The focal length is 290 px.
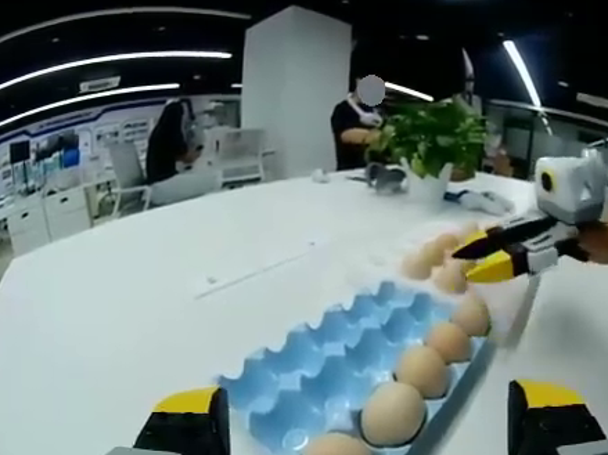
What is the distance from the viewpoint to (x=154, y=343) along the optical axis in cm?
28.6

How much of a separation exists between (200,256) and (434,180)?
2.339ft

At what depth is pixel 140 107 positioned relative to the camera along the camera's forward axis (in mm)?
4225

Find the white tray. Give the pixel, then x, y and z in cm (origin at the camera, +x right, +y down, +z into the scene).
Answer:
(517,306), at (28.1, 10.3, 30.5)

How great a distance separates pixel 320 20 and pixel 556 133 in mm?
3987

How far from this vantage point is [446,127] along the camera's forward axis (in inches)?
28.98

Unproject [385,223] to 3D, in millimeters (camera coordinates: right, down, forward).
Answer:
(183, -10, 645)

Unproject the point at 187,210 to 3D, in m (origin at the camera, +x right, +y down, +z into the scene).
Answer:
(-0.340, -0.052, 0.805)

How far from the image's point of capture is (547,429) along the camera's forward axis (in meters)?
0.047

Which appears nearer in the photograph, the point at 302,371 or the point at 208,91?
the point at 302,371

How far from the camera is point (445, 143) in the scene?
28.33 inches

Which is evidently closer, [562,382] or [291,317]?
[562,382]

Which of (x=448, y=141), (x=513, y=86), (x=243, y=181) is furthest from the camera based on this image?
(x=513, y=86)

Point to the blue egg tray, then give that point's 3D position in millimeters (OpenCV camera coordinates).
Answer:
(313, 364), at (5, 111, 222)

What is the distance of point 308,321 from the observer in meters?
0.323

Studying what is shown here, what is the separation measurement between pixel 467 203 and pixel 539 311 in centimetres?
55.5

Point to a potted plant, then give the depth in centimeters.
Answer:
(435, 136), 73.9 centimeters

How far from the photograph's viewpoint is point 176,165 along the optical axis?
2227 millimetres

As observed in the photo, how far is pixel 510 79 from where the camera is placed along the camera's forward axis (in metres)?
3.330

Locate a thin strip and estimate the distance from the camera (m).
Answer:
(256, 271), 0.447 m

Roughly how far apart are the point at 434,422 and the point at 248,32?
466.2 centimetres
